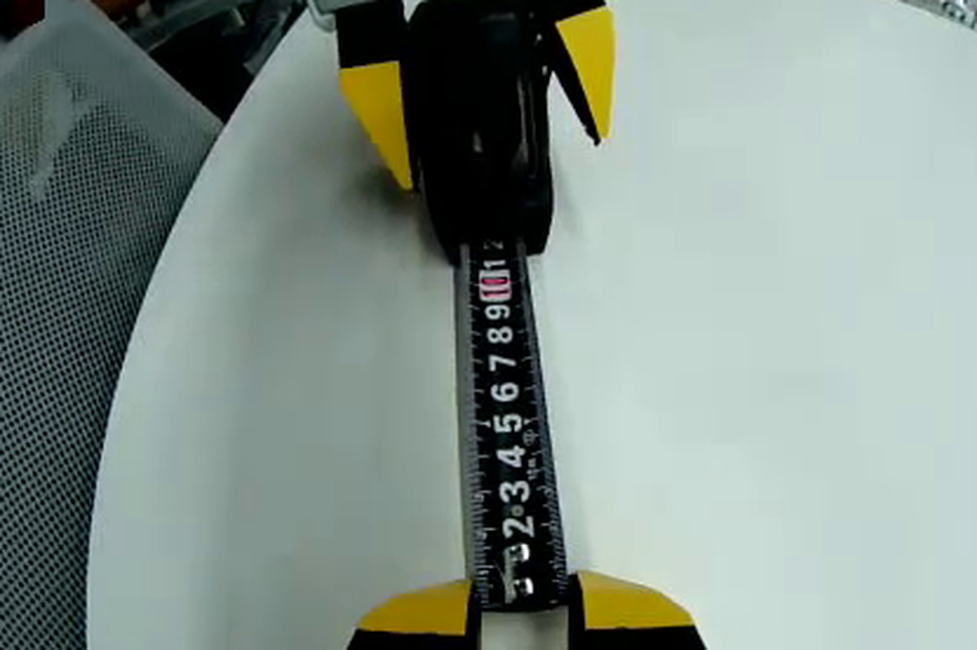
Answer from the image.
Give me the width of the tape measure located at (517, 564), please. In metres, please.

0.025

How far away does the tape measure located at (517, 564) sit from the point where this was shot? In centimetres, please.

11.8

